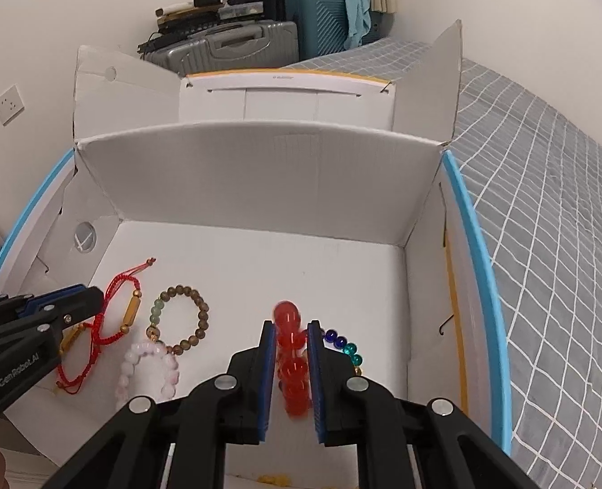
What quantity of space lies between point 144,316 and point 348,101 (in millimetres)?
381

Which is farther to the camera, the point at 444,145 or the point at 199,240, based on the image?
the point at 199,240

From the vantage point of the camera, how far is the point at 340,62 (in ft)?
2.304

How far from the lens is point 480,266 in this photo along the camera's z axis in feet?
0.377

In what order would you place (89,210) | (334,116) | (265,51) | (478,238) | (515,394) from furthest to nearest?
(265,51)
(334,116)
(89,210)
(515,394)
(478,238)

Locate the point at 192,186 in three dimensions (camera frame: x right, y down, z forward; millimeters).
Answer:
(-98, -54, 235)

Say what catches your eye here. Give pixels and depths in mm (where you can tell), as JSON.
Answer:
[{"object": "multicoloured bead bracelet", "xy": [342, 343]}, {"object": "open white cardboard box", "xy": [259, 177], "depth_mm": 219}, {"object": "red cord bracelet", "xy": [107, 329]}, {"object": "wall socket", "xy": [8, 102]}, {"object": "grey checked cover", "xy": [555, 194]}, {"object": "brown bead bracelet", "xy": [183, 316]}]

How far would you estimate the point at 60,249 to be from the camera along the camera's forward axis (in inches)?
7.56

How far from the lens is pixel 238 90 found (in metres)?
0.376

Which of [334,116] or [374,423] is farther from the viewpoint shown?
[334,116]

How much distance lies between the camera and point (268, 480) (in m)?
0.141

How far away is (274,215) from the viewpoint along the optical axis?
25.3cm

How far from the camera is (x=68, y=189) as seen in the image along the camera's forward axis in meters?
0.194

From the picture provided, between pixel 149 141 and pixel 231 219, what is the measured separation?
0.110 metres

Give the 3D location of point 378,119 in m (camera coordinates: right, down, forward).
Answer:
(0.116, -0.188, 0.372)

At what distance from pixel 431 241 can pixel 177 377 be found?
0.222 meters

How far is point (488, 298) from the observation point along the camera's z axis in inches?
4.10
